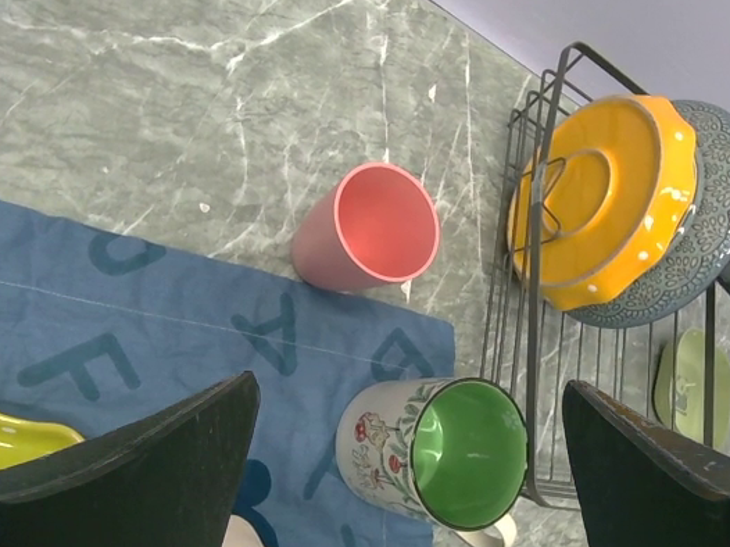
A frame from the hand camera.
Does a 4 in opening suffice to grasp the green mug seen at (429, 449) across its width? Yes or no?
No
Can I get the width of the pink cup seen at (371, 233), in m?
The physical width of the pink cup seen at (371, 233) comes out to 0.075 m.
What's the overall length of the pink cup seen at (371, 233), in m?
Lengthwise, the pink cup seen at (371, 233) comes in at around 0.107 m.
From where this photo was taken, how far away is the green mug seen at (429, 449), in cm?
The z-distance from the camera to the green mug seen at (429, 449) is 45.2 cm.
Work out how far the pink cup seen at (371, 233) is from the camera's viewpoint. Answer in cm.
The distance between the lens and the pink cup seen at (371, 233) is 41.1 cm.
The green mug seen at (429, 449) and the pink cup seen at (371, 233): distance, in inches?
From the green mug seen at (429, 449) to the pink cup seen at (371, 233) it is 7.2 in.
